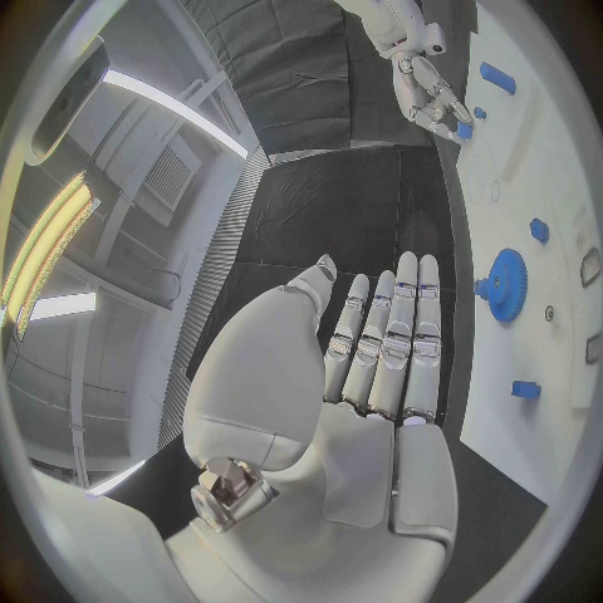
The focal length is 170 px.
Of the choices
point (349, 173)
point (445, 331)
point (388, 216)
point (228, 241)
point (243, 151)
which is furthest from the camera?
point (243, 151)

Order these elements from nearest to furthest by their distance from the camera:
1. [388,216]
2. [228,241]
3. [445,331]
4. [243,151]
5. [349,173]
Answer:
[445,331] < [388,216] < [349,173] < [228,241] < [243,151]

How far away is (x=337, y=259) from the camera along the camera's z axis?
0.81 metres

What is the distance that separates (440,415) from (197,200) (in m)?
2.57

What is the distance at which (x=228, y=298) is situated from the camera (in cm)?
107.9

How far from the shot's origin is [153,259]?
4.633 feet

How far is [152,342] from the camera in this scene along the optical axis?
1.20 m

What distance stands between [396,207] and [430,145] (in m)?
0.60

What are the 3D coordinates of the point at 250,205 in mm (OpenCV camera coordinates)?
(-477, -689, 1368)

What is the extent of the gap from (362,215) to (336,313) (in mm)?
436

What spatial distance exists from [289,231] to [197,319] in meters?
0.92

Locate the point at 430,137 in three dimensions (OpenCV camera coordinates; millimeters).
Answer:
(850, -898, 759)

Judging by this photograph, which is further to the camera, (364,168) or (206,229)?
(206,229)

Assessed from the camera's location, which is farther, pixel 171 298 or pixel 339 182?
pixel 171 298

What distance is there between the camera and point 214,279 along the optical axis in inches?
50.27

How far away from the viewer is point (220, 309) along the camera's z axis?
3.487 feet

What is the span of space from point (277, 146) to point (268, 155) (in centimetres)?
12.1

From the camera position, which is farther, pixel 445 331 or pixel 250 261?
pixel 250 261

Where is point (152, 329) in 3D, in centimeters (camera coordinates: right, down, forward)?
(-143.9, 20.3, 122.8)

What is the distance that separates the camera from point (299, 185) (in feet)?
3.58

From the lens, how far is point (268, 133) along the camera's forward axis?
1128 millimetres

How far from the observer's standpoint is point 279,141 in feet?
3.83

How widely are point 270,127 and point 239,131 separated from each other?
157.6 cm
